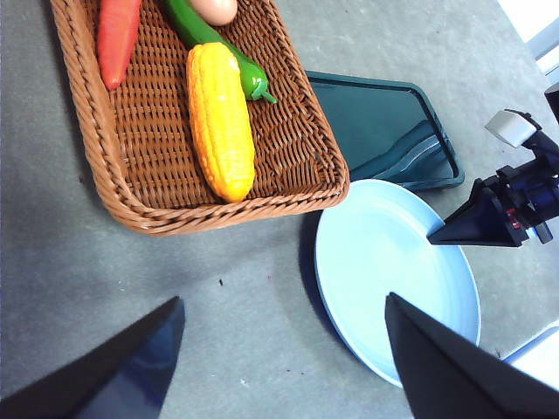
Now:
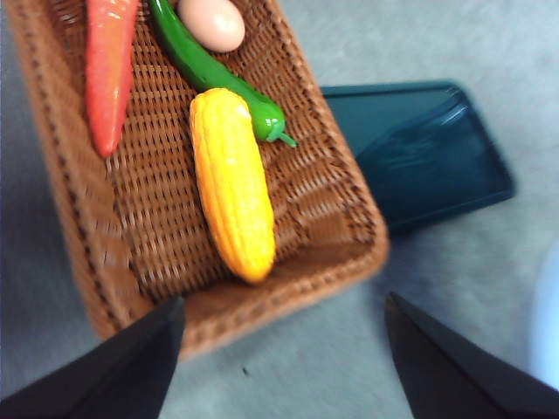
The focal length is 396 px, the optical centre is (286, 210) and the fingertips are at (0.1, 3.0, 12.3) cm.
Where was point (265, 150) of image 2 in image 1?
[249, 108]
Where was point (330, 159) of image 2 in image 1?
[305, 115]
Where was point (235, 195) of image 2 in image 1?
[224, 126]
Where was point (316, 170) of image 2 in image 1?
[293, 125]
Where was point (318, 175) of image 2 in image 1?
[294, 129]
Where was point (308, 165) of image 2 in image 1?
[286, 121]
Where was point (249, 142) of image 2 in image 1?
[237, 88]
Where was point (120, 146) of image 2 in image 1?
[123, 85]
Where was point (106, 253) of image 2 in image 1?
[114, 147]
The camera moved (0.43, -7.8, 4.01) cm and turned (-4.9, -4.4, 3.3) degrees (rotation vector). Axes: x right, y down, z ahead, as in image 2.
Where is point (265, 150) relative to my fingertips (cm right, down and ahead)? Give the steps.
In image 1: (249, 108)
Lens distortion: small
With the camera's turn undone = (249, 108) rotated by (4.9, 4.4, -3.3) degrees = (272, 73)
Parallax in y = 73 - 150 = -77 px
Pixels from centre = 73 - 210 = -137 px
Depth = (focal length × move down - pixels from centre × move ahead) / parallax = (396 × (-7.8) - (-137) × 4.01) / (-77) = (-3088.8 - (-549.37)) / (-77) = -2539.43 / (-77) = 33.0 cm
Right of the camera = (x - centre x) × depth / focal length = (265 - 286) × 33.0 / 396 = -1.8 cm
Down from the camera = (y - centre y) × depth / focal length = (150 - 210) × 33.0 / 396 = -5.0 cm
From the fingertips = (right, down, depth) - fingertips = (-1.8, -5.0, 33.0) - (0.1, 3.0, 12.3) = (-1.9, -8.0, 20.7) cm
If I closed now, would that point be between the fingertips? no
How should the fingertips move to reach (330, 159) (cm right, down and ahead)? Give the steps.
In image 1: (305, 115)
Lens distortion: small
With the camera's turn undone = (305, 115) rotated by (4.9, 4.4, -3.3) degrees = (330, 76)
Parallax in y = 76 - 159 = -83 px
Pixels from centre = 76 - 210 = -134 px
Depth = (focal length × move down - pixels from centre × move ahead) / parallax = (396 × (-7.8) - (-134) × 4.01) / (-83) = (-3088.8 - (-537.34)) / (-83) = -2551.46 / (-83) = 30.7 cm
Right of the camera = (x - centre x) × depth / focal length = (330 - 286) × 30.7 / 396 = 3.4 cm
Down from the camera = (y - centre y) × depth / focal length = (159 - 210) × 30.7 / 396 = -4.0 cm
From the fingertips = (right, down, depth) - fingertips = (3.4, -4.0, 30.7) - (0.1, 3.0, 12.3) = (3.3, -7.0, 18.4) cm
If I closed now, would that point be between the fingertips? no
